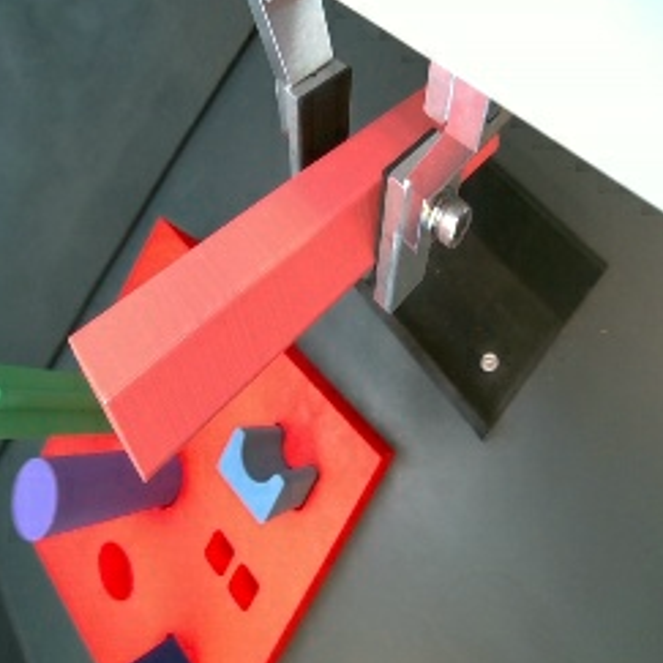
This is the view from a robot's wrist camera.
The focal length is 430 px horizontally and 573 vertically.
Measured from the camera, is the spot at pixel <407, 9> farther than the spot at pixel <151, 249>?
no
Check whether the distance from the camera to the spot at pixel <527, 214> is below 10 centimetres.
no
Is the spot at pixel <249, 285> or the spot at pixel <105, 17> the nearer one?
spot at pixel <249, 285>
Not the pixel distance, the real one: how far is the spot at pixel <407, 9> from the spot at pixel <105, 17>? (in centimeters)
37.4
